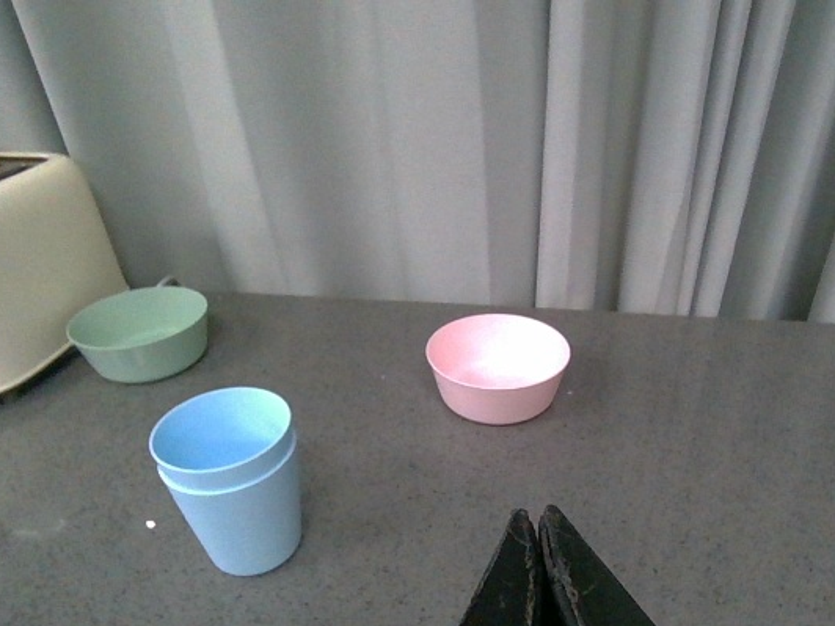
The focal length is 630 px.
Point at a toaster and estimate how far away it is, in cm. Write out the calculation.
Pixel: (49, 259)
Edge pixels: (54, 154), (54, 361)
Size in pixels = 361 − 154 = 207 px
Physical size ≈ 20.4 cm
Distance from the camera = focal length × physical size ÷ size in pixels = 630 × 20.4 ÷ 207 = 62.1 cm
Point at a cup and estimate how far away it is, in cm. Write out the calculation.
Pixel: (226, 440)
Edge pixels: (206, 392), (269, 570)
Size in pixels = √((269 − 206)² + (570 − 392)²) = 189 px
Physical size ≈ 11.6 cm
Distance from the camera = focal length × physical size ÷ size in pixels = 630 × 11.6 ÷ 189 = 38.7 cm
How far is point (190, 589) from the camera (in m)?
0.379
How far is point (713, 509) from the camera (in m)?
0.436
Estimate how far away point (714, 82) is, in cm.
52.7
